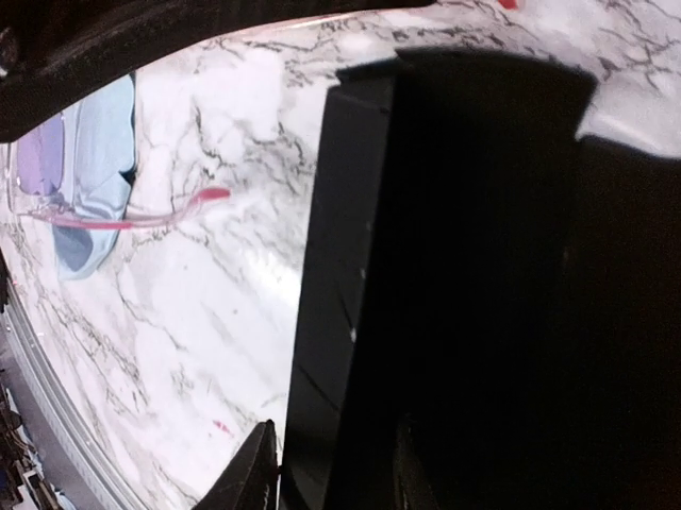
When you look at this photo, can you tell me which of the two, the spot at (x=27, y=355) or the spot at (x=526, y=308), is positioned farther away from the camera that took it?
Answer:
spot at (x=27, y=355)
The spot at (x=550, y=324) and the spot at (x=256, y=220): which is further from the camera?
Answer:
spot at (x=256, y=220)
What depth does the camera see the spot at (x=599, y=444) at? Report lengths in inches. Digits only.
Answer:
2.8
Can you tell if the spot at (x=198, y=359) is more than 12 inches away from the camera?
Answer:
No.
